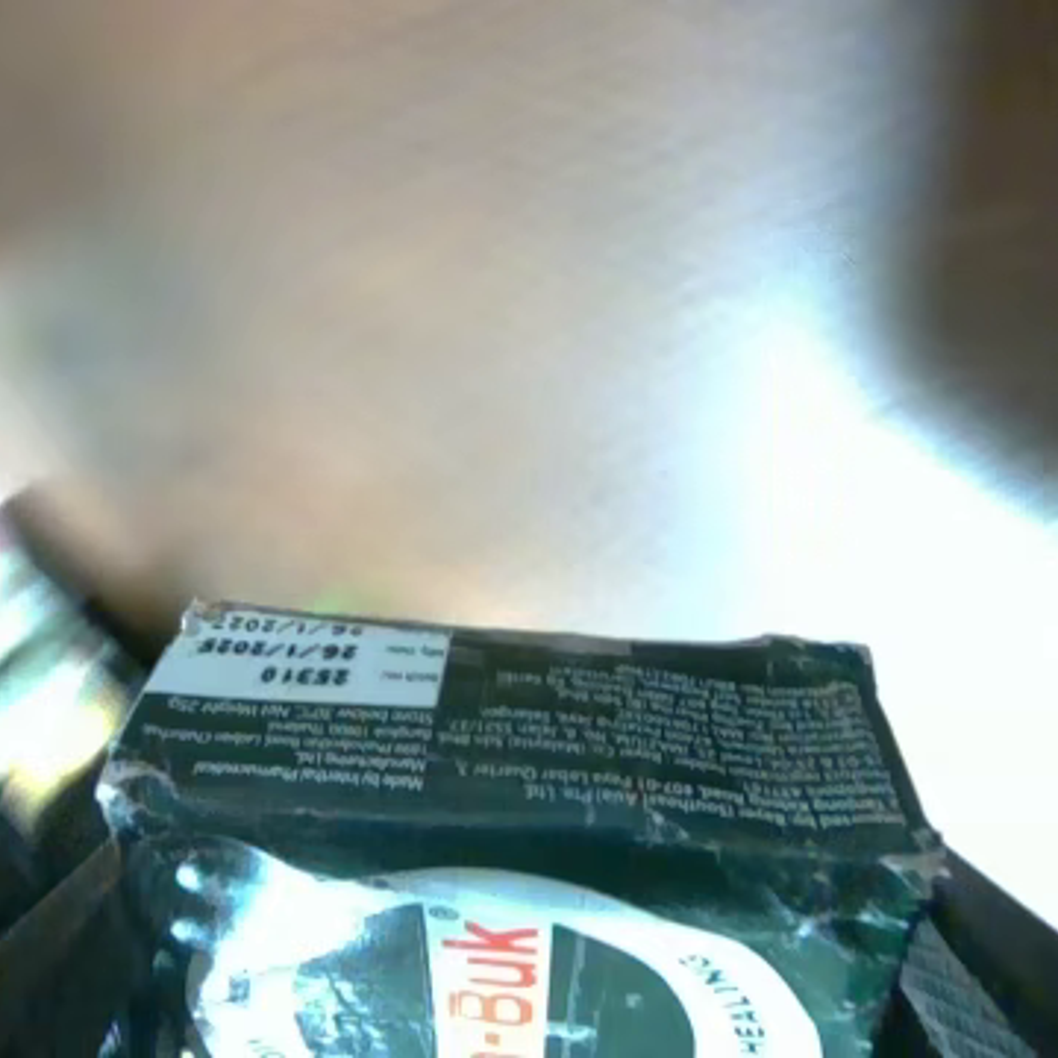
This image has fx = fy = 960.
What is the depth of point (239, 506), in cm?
29.8
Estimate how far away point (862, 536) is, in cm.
13.7
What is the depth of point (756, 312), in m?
0.127
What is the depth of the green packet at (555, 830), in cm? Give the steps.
Actual span: about 5.7 cm
Endpoints: (116, 830), (933, 830)
Span in pixels = 933 - 116 = 817 px
Distance = focal length * actual span / span in pixels = 960 * 5.7 / 817 = 6.7 cm
